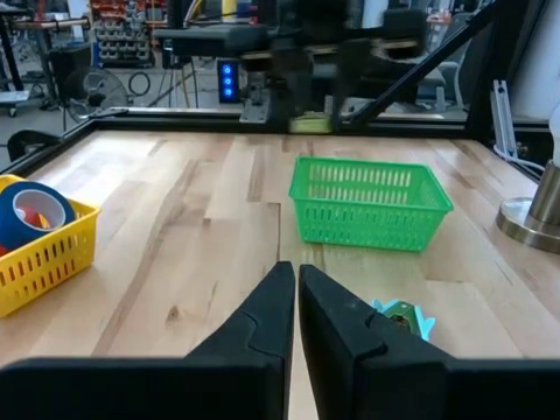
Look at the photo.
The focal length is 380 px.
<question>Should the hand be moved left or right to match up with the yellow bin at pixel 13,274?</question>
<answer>left</answer>
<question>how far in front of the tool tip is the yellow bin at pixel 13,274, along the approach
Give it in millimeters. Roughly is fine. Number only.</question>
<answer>154</answer>
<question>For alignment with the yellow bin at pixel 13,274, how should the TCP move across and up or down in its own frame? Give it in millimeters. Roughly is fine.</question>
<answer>left 198, then down 85</answer>
